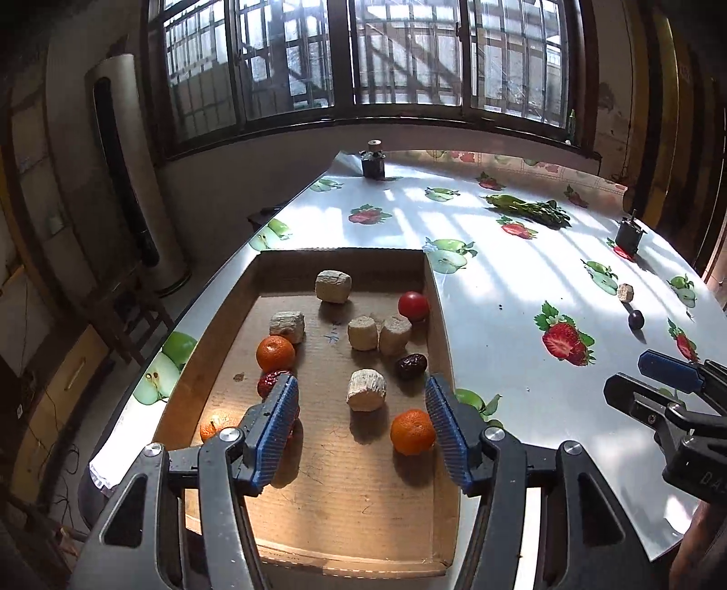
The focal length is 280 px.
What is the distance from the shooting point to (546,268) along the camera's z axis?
1.080 ft

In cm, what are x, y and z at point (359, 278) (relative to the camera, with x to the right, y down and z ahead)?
(-0.3, -3.1, 32.2)

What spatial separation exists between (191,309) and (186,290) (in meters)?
1.685

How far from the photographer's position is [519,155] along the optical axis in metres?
1.048

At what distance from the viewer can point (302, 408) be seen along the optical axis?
20.3cm

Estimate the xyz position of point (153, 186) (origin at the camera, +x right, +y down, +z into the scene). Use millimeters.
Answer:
(-1326, -760, 1286)

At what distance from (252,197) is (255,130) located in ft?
1.356

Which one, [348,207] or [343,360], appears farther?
[348,207]

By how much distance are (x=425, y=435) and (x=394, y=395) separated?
0.178 ft

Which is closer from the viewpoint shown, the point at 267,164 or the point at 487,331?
the point at 487,331

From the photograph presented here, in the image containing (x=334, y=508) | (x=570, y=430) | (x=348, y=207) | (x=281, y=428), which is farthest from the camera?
(x=348, y=207)

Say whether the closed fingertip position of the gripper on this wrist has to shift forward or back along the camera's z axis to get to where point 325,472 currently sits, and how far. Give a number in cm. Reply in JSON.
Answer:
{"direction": "forward", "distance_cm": 3.4}

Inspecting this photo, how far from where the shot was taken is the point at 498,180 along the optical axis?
0.614 m

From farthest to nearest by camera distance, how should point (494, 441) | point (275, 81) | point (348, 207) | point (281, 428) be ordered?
point (275, 81)
point (348, 207)
point (281, 428)
point (494, 441)

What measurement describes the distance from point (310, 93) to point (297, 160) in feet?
1.344

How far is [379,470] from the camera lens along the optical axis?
165 mm

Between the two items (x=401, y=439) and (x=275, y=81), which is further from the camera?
(x=275, y=81)

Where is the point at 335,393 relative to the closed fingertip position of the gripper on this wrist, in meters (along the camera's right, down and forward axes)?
(-0.021, 0.035, 0.082)

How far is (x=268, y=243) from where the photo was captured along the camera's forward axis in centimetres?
38.8

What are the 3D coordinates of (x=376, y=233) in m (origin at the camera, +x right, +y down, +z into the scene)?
(0.022, -0.110, 0.417)

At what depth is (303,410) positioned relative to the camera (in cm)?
20.1

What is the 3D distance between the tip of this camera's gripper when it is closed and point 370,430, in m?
0.080

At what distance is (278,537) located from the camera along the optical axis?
0.420 ft

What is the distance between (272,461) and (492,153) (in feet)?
4.666

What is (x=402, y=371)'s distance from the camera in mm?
215

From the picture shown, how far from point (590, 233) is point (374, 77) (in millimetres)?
1267

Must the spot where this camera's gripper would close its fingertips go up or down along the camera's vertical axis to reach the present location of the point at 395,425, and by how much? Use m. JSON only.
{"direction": "down", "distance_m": 0.043}
